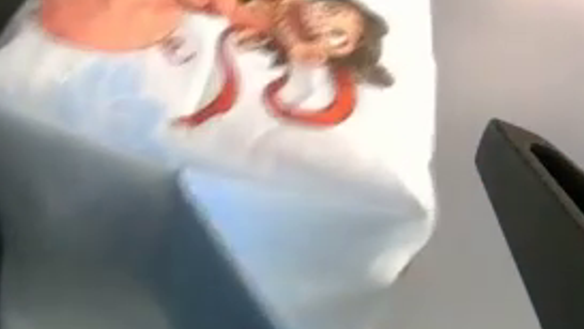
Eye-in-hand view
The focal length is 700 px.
[request] Guess how far the spot at (311, 236) is from the lens. A rough figure will do.
[reply] 11 cm.
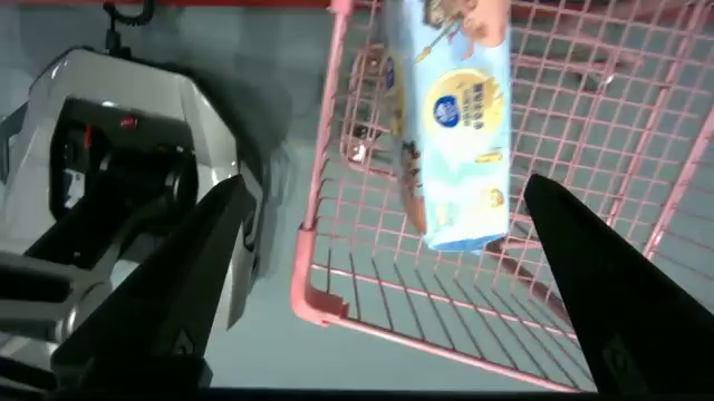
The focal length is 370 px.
[request] Guess how far the spot at (468, 175) is from the lens. A rough figure will do.
[reply] 28 cm.
